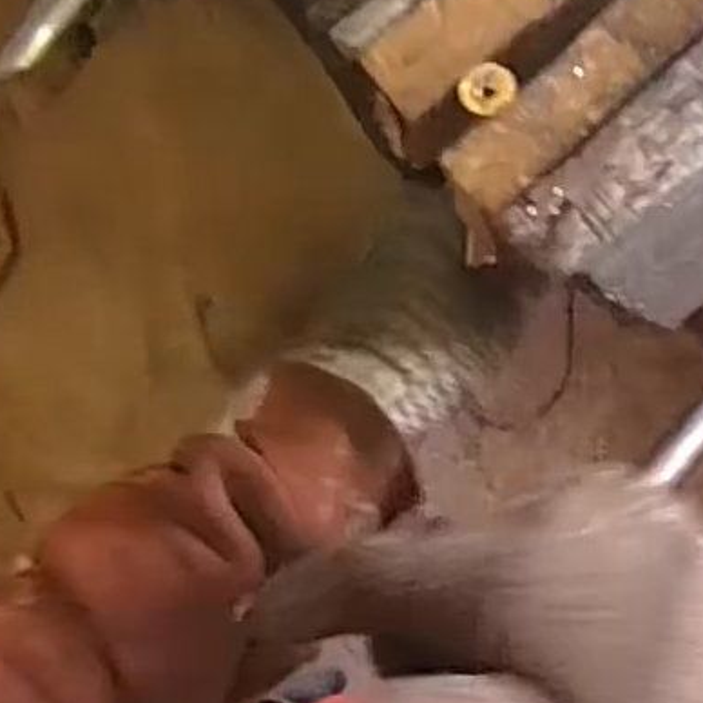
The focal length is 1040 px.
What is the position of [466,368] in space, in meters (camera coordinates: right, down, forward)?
(0.045, 0.006, 0.401)

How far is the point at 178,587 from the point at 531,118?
0.188 metres

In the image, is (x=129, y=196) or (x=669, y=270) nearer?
(x=669, y=270)

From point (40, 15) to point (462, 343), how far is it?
0.829 feet

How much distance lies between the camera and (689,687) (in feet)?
0.883

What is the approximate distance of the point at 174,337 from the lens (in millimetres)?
465

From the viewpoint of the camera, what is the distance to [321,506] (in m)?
0.381

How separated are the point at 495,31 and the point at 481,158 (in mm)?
38

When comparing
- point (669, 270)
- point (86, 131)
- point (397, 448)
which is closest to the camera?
point (669, 270)

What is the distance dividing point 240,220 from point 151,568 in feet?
0.562

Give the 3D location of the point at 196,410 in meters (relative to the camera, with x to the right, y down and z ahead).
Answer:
(-0.067, 0.025, 0.471)

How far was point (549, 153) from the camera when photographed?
283mm

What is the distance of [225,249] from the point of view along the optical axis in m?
0.464

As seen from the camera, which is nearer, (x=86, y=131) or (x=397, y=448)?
(x=397, y=448)

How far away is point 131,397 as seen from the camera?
0.471 m

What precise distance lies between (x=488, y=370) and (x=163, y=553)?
139 mm

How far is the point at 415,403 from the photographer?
1.285ft

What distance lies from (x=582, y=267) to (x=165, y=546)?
0.169 m

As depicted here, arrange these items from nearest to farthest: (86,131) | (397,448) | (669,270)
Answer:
(669,270) < (397,448) < (86,131)

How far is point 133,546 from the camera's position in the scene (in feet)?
1.169

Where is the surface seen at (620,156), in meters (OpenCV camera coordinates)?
(0.074, -0.054, 0.278)

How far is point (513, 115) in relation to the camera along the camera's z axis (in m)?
0.286
